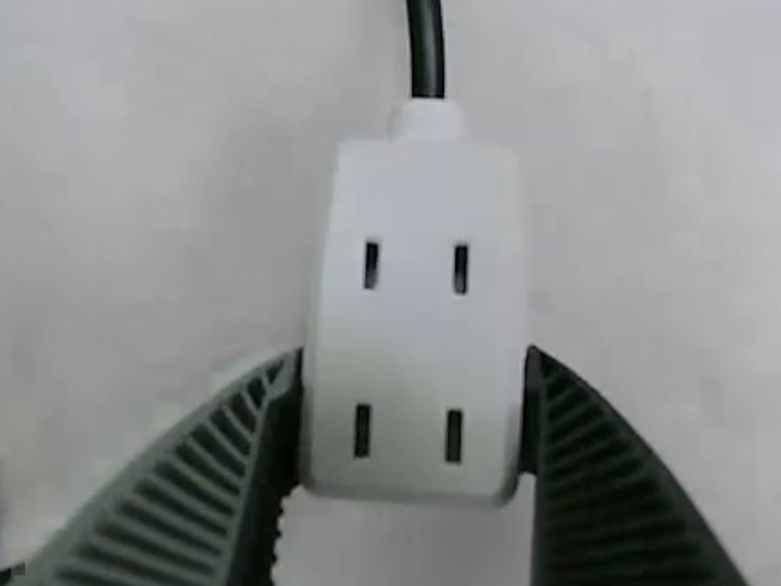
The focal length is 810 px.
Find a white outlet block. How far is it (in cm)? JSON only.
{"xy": [414, 287], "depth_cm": 11.4}
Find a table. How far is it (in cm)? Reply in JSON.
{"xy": [742, 70], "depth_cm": 13.7}
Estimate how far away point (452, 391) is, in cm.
11.1
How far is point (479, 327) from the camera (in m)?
0.113
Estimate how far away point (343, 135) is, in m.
0.142
